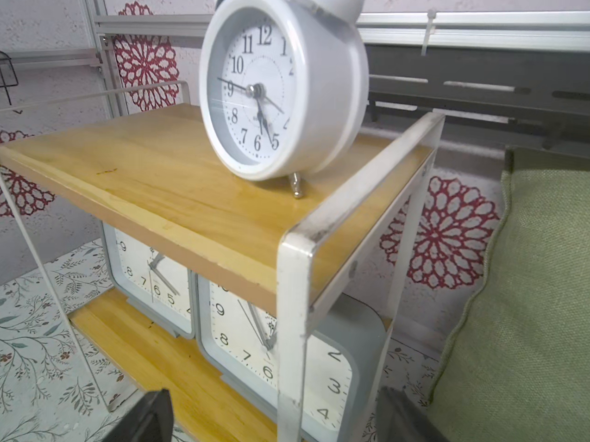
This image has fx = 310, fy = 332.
Operator: How far up or down in the gripper frame must the TCP shift to be aligned with the round white clock seen at column 255, row 101?
1) down: 0.073 metres
2) up: 0.073 metres
Robot: 2) up: 0.073 metres
Operator: How far does the hand have to reach forward to get level with the round white clock seen at column 255, row 101?
1) 0.183 metres
2) 0.042 metres
3) 0.112 metres
4) 0.069 metres
Robot: 3) 0.112 metres
Operator: What's the sideways correction so the jaws line up with the round white clock seen at column 255, row 101, in m?
Robot: left: 0.011 metres
